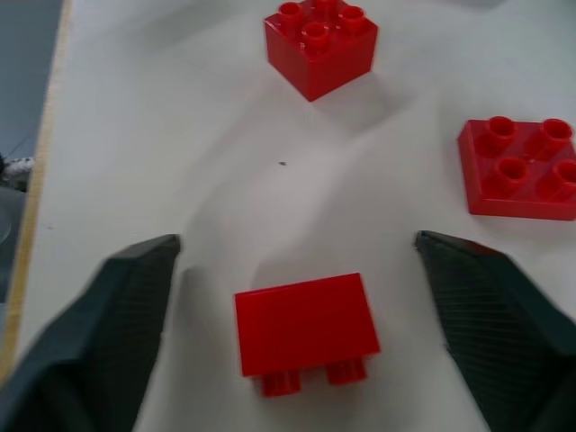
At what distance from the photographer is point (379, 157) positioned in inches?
5.03

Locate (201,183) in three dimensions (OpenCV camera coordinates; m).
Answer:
(-0.029, -0.011, 0.127)

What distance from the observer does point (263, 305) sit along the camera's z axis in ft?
0.283

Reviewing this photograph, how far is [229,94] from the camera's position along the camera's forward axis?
150 mm

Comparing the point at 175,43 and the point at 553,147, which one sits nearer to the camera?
the point at 553,147

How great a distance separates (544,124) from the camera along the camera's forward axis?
0.108 meters

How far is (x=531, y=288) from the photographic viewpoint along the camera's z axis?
0.217 ft

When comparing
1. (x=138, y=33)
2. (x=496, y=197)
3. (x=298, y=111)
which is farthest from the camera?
(x=138, y=33)

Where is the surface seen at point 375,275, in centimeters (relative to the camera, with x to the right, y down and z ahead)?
(2.7, 1.8, 10.5)

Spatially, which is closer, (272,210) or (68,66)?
(272,210)

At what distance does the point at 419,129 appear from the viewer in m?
0.132

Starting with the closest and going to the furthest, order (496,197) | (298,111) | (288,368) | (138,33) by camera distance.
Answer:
(288,368), (496,197), (298,111), (138,33)

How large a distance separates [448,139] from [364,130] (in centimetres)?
3.0

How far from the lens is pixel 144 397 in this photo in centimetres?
7.4

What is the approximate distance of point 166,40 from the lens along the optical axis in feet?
0.562

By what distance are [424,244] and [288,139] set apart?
0.063 metres

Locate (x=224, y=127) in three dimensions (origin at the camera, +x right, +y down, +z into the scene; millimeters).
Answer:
(-23, -34, 141)

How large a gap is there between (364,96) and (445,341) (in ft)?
0.316

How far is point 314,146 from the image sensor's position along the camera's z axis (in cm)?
13.3

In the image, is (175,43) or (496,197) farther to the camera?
(175,43)

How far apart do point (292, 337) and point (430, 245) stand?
4.5 cm

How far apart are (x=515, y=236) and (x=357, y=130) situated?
0.064 meters

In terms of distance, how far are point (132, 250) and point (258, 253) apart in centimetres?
4.1
